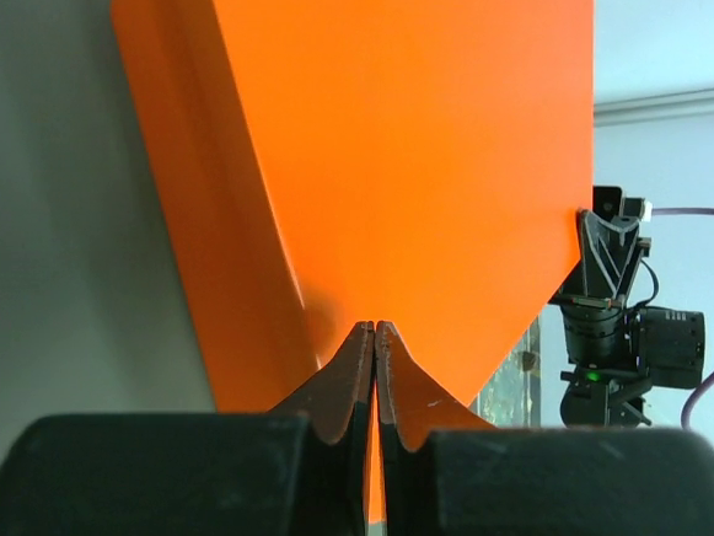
point (248, 64) depth ... 5.1 inches.
point (270, 283) camera range ... 5.7 inches.
point (220, 55) distance from viewpoint ... 5.0 inches.
point (395, 251) depth value ... 7.1 inches.
sensor-to-point (52, 139) distance ... 5.8 inches.
point (436, 332) camera distance ... 8.0 inches.
estimated 3D distance, point (436, 332) to point (220, 55) ... 5.2 inches.
range point (52, 139) to point (395, 251) ... 4.6 inches.
